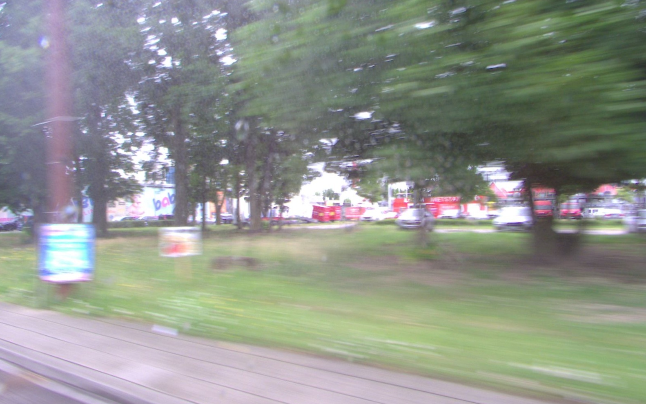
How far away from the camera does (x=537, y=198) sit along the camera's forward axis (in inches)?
382

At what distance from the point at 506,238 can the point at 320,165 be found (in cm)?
1266

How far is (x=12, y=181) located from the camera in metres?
19.3

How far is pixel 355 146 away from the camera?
8.17 metres

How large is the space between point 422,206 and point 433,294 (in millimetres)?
2722

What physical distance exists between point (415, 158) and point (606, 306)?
3580mm

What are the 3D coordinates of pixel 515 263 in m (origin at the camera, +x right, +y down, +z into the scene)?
(5.14, 1.57, 10.82)

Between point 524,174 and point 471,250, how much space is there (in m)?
4.80

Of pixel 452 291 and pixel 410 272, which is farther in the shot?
pixel 410 272

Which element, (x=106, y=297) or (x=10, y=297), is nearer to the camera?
(x=106, y=297)

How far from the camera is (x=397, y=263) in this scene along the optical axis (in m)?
10.4

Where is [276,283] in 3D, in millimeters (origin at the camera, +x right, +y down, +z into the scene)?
(-875, 1472, 7422)

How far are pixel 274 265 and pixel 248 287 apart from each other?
3.19 meters

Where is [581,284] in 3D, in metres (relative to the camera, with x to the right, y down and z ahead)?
(5.15, 1.58, 8.10)

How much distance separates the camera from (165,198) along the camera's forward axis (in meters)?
74.4

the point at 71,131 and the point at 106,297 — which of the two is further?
the point at 71,131

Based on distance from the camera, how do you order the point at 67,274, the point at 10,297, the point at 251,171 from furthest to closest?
the point at 251,171 → the point at 10,297 → the point at 67,274

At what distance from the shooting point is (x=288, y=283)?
25.7 feet

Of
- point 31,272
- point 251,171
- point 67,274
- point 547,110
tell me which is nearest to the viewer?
point 547,110

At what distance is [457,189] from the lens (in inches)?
260

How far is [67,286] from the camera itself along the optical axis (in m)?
6.11

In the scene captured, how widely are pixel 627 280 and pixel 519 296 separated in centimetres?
336

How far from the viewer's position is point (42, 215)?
69.0 ft
